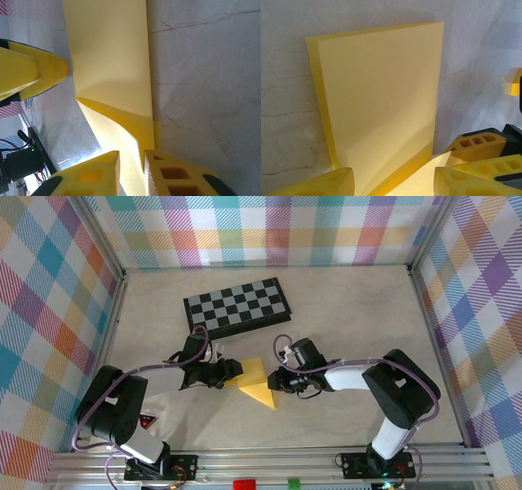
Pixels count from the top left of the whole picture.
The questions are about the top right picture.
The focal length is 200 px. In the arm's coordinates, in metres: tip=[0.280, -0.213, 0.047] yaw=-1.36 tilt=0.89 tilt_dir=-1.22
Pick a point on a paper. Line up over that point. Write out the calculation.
Paper: at (379, 96)
Going straight down, the gripper lands at: (364, 162)
Error right in the picture ≈ 0.009 m
Error up in the picture ≈ 0.034 m
Picture right, in the arm's axes = (cos(yaw), sin(yaw)) = (cos(-1.36), sin(-1.36)) = (0.209, -0.978)
Picture up, in the arm's axes = (-sin(yaw), cos(yaw)) = (0.978, 0.209)
Move = error right · picture right + error up · picture up = 0.009 · (0.209, -0.978) + 0.034 · (0.978, 0.209) = (0.035, -0.002) m
Goal = tip + move = (0.280, -0.213) + (0.035, -0.002) = (0.315, -0.215) m
Length of the move = √(0.035² + (-0.002)²) = 0.035 m
Already lined up (within 0.02 m)? 0.035 ≥ 0.02, so no
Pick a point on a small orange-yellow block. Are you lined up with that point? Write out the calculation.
Small orange-yellow block: at (513, 80)
Going straight down, the gripper lands at: (364, 162)
Error right in the picture ≈ 0.414 m
Error up in the picture ≈ -0.034 m (as if seen from straight overhead; perspective puts the point's pixel above the landing spot)
Picture right, in the arm's axes = (cos(yaw), sin(yaw)) = (cos(-1.36), sin(-1.36)) = (0.209, -0.978)
Picture up, in the arm's axes = (-sin(yaw), cos(yaw)) = (0.978, 0.209)
Move = error right · picture right + error up · picture up = 0.414 · (0.209, -0.978) + (-0.034) · (0.978, 0.209) = (0.053, -0.412) m
Goal = tip + move = (0.280, -0.213) + (0.053, -0.412) = (0.333, -0.625) m
Length of the move = √(0.053² + (-0.412)²) = 0.415 m
Lined up (within 0.02 m)? 0.415 ≥ 0.02, so no
